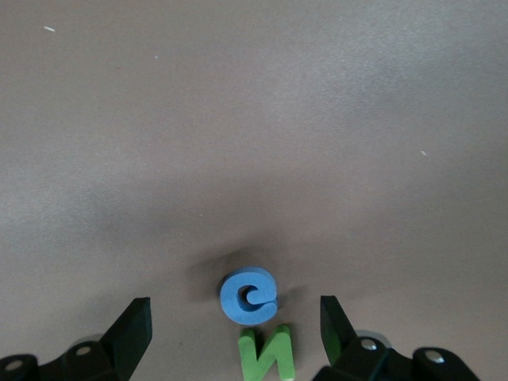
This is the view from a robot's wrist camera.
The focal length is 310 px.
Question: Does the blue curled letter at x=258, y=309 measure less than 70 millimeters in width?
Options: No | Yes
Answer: Yes

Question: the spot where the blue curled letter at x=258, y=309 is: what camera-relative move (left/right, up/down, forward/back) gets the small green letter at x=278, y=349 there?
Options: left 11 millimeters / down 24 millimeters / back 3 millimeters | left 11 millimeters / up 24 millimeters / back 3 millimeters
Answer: left 11 millimeters / up 24 millimeters / back 3 millimeters

